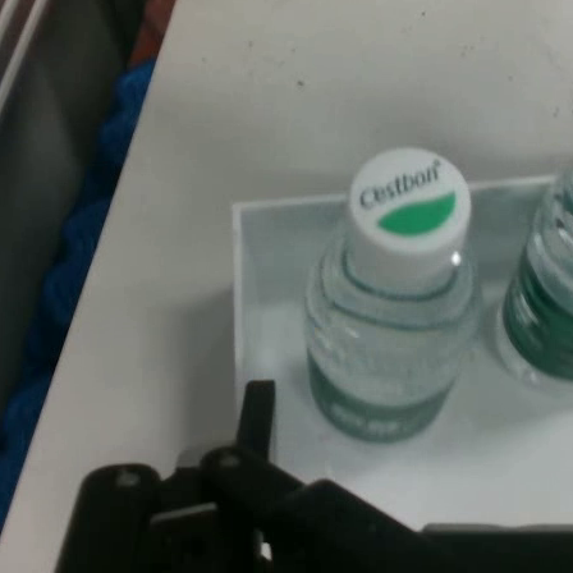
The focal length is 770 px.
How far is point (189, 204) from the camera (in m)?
0.430
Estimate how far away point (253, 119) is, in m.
0.451
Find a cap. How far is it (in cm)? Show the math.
Position in the image: (409, 196)
Endpoints: (409, 149), (409, 280)
Size in the image = 280 - 149 = 131 px
Actual size ≈ 4.0 cm
Depth = focal length * actual size / size in the image = 770 * 4.0 / 131 = 23.5 cm
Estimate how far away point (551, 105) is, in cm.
44.3
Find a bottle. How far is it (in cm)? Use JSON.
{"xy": [393, 290], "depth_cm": 24.2}
